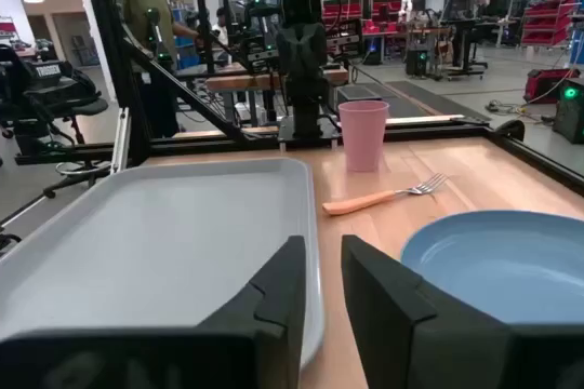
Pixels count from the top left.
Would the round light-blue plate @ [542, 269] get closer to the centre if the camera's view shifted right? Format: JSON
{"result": "yes"}
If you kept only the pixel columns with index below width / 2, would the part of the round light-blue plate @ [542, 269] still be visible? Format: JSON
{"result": "no"}
